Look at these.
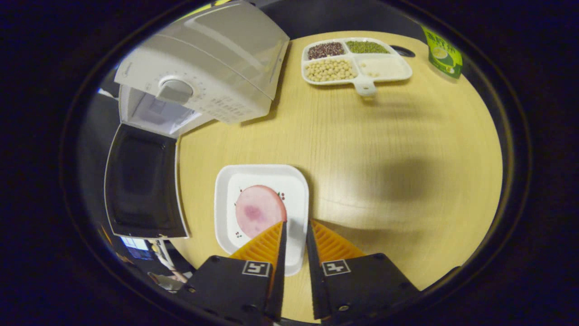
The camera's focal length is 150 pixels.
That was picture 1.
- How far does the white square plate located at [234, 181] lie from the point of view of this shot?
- 19.8 centimeters
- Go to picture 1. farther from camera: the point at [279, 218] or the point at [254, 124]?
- the point at [254, 124]
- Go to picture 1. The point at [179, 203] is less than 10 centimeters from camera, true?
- no
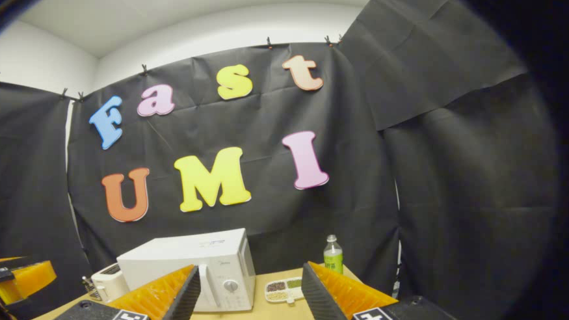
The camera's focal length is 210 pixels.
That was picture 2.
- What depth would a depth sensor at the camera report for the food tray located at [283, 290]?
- 57.2 centimeters
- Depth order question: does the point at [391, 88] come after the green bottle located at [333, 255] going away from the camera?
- yes
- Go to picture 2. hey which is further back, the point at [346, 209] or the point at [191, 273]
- the point at [346, 209]
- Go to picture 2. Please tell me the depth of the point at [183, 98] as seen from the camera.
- 94.3 centimeters
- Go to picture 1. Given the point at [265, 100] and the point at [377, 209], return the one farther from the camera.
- the point at [265, 100]
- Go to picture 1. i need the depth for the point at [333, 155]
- 14.3 centimeters
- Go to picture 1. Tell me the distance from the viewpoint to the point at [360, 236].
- 11.4 centimeters
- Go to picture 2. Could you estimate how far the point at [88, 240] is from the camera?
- 64.2 centimeters
